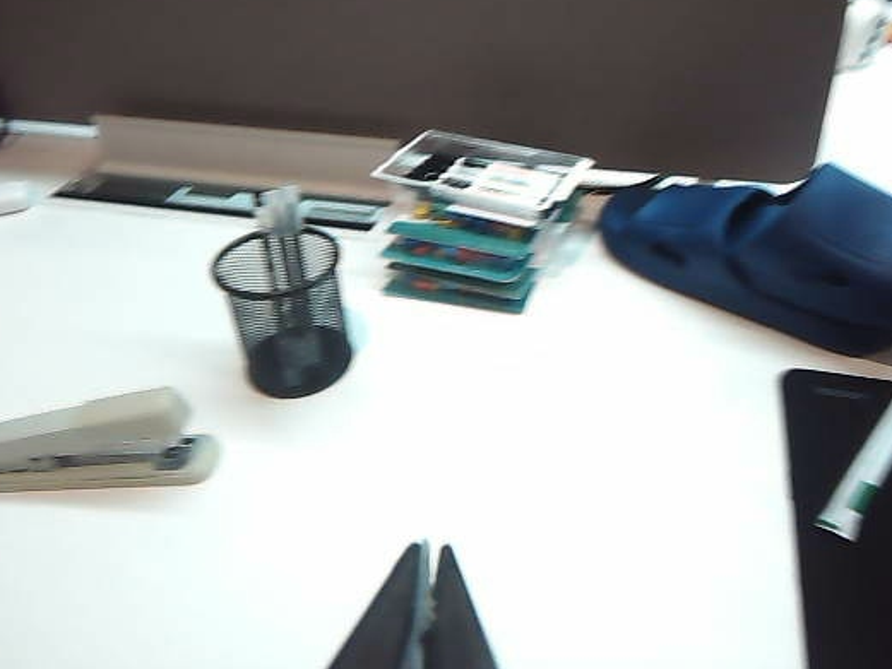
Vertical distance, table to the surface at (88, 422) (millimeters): 50
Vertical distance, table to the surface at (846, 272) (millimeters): 71
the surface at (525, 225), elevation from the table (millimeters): 59
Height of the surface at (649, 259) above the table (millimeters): 17
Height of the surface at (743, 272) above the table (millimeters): 42
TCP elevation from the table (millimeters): 320
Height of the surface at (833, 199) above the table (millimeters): 105
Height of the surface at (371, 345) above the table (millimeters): 0
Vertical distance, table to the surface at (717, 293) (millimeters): 15
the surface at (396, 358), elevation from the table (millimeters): 0
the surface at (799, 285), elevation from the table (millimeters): 48
